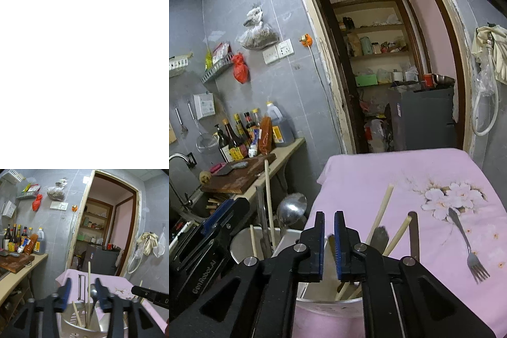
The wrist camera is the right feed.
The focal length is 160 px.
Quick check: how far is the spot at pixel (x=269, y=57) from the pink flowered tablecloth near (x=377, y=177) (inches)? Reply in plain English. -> The vector from the spot at pixel (x=269, y=57) to the pink flowered tablecloth near (x=377, y=177) has a length of 30.9 inches.
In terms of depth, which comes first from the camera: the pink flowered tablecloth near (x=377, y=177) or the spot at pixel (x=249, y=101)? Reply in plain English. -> Of the two, the pink flowered tablecloth near (x=377, y=177) and the spot at pixel (x=249, y=101), the one nearest the camera is the pink flowered tablecloth near (x=377, y=177).
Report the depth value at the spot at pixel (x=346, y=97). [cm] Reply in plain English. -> The camera sees the spot at pixel (x=346, y=97) at a depth of 79.8 centimeters.
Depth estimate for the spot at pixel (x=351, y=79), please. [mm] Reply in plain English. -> The z-distance from the camera to the spot at pixel (x=351, y=79) is 1412 millimeters.
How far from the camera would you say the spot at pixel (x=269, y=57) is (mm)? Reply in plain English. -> From where the picture was taken, the spot at pixel (x=269, y=57) is about 625 millimeters away.
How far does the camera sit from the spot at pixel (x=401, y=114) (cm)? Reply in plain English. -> The distance between the lens and the spot at pixel (x=401, y=114) is 104.9 centimeters.
